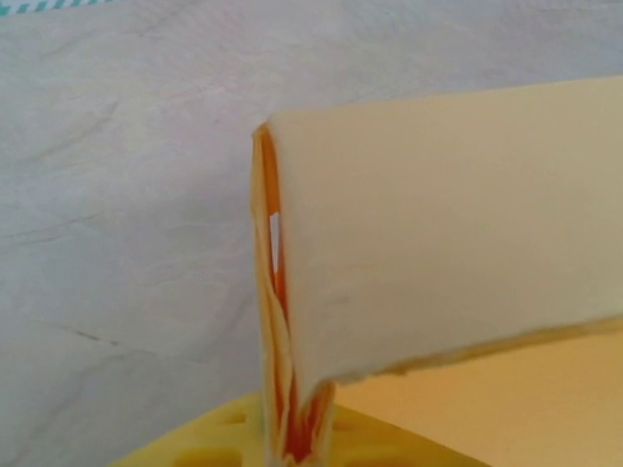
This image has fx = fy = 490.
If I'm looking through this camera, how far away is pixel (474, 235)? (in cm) 7.4 cm
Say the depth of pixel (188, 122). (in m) 0.252 m
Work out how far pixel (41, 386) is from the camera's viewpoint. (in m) 0.161 m
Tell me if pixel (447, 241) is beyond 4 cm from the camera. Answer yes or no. yes
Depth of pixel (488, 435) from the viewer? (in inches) 5.8 in
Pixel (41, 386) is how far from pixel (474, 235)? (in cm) 15.4 cm
